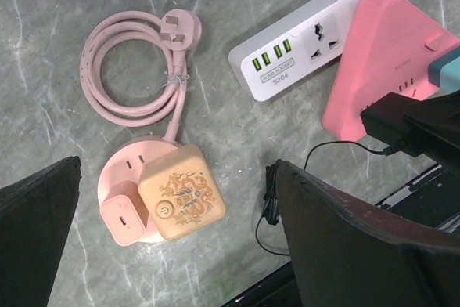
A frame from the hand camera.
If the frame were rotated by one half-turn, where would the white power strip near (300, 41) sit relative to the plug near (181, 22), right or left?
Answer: left
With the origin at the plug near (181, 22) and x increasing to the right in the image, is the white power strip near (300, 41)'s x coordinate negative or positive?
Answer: positive
